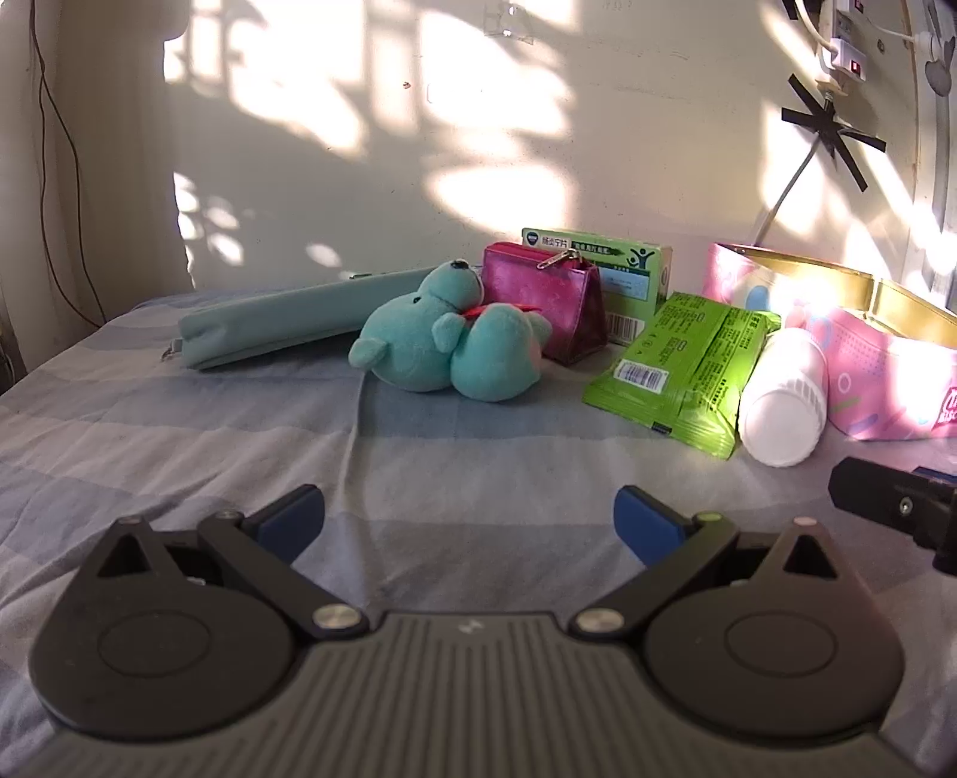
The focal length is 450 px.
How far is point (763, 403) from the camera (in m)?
0.185
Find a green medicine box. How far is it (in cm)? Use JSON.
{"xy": [622, 276], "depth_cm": 31.3}
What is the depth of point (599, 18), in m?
0.347
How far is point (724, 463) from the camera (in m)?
0.202
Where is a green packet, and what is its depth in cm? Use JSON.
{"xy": [687, 365], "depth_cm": 23.6}
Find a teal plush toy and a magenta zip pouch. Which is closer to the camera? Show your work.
Teal plush toy: pixel (442, 344), depth ≈ 22.9 cm
Magenta zip pouch: pixel (548, 298), depth ≈ 30.4 cm
Comparison: 22.9 < 30.4
Closer to the camera: teal plush toy
